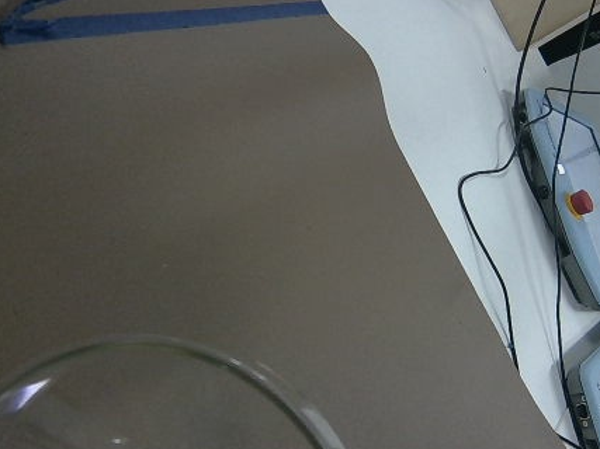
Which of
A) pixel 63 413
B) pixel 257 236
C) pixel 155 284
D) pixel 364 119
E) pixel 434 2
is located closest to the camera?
pixel 63 413

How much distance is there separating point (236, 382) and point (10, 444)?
0.087 meters

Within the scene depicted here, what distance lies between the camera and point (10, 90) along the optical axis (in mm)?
255

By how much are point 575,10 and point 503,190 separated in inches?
11.84

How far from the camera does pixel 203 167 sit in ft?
1.015

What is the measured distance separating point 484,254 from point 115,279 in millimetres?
482

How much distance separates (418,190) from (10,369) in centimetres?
28.7

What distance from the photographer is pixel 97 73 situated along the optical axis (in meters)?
0.288

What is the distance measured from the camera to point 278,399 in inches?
10.73

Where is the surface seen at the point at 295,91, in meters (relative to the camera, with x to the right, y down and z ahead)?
(-0.002, -0.078, 0.381)

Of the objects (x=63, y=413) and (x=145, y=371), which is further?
(x=145, y=371)

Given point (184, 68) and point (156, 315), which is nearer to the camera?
point (156, 315)

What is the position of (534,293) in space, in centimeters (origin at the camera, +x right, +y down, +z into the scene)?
(25.5, 7.6, 70.2)

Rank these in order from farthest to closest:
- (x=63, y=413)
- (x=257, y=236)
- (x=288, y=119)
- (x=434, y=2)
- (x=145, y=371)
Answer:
(x=434, y=2), (x=288, y=119), (x=257, y=236), (x=145, y=371), (x=63, y=413)

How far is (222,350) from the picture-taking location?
0.899ft

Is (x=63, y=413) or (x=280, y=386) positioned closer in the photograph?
(x=63, y=413)

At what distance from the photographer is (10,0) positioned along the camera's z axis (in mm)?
270

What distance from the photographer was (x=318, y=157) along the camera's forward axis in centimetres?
37.2

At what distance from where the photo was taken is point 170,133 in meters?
0.304

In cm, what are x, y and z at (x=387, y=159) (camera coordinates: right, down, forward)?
(5.7, -4.3, 42.2)

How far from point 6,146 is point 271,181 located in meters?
0.132

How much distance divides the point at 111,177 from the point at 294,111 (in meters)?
0.134

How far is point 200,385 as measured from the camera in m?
0.256
